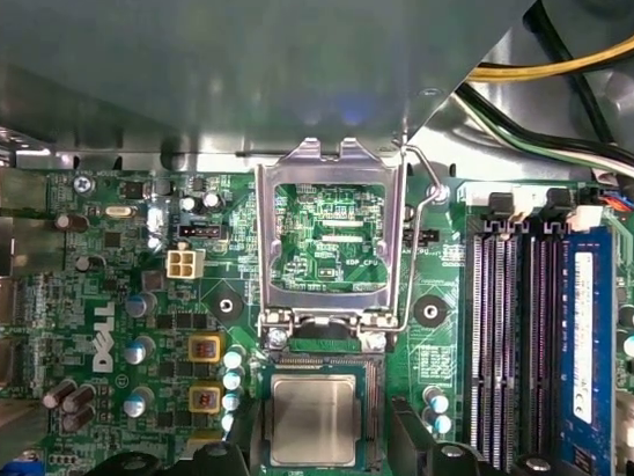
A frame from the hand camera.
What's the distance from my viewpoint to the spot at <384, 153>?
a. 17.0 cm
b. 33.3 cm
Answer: a.
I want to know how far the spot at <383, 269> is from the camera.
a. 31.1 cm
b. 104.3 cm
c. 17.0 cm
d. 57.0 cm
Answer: c.
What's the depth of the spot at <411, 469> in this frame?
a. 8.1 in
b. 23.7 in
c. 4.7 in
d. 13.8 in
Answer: c.
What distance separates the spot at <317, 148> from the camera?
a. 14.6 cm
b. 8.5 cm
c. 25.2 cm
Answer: a.
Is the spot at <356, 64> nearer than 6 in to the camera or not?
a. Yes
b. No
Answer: a.
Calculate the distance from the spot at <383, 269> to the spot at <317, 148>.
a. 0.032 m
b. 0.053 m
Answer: b.
